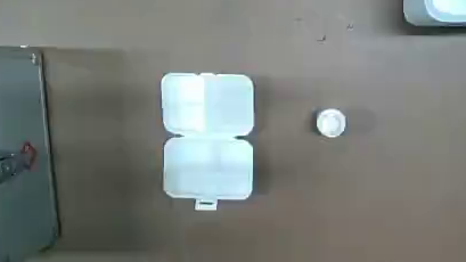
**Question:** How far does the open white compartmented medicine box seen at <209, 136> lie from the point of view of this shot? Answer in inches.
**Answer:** Looks like 21.3 inches.

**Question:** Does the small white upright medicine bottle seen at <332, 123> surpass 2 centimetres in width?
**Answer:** yes

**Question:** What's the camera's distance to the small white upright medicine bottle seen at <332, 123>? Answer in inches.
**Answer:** 20.0 inches.

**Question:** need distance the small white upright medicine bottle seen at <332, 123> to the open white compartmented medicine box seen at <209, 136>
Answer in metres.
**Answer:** ~0.153 metres

